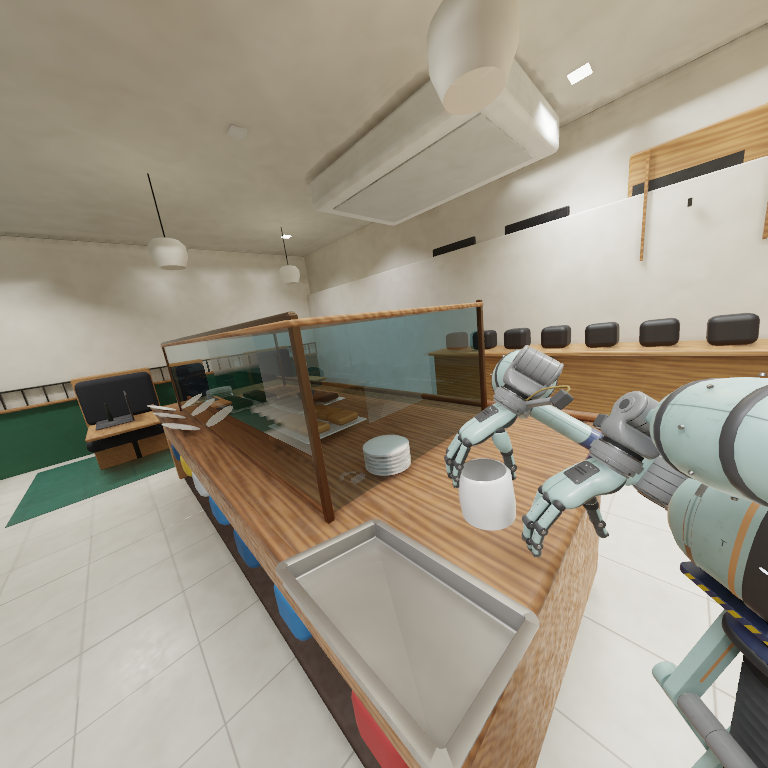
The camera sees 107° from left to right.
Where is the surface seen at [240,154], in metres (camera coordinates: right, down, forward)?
(-1.552, -2.482, 3.075)

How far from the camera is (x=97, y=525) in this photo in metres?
2.898

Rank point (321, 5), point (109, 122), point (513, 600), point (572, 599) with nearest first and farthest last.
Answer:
point (513, 600)
point (572, 599)
point (321, 5)
point (109, 122)

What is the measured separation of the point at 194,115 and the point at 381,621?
378.1 centimetres

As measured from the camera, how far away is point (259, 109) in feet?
8.196

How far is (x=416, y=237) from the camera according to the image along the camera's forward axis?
4994mm

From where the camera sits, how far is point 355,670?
1.565 ft

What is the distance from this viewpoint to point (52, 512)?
325.8 cm

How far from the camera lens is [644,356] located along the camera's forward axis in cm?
272.1

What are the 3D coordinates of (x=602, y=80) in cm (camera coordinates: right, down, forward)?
(204.5, -284.0, 266.1)

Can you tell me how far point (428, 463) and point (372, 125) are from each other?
337.9 cm

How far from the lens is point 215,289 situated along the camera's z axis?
20.373 feet

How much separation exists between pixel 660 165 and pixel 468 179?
181.6 cm

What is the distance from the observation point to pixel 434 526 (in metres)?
0.949

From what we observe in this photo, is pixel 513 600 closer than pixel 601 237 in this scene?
Yes

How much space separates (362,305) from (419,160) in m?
3.504

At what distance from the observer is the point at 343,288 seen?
6531mm

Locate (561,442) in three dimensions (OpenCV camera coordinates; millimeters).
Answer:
(874, 288, 1400)

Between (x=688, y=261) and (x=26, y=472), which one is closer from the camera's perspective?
(x=688, y=261)

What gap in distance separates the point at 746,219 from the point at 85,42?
512.7 cm

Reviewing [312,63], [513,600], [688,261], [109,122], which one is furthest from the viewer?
[688,261]

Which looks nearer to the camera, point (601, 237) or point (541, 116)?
point (541, 116)

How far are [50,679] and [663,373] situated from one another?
4861 millimetres
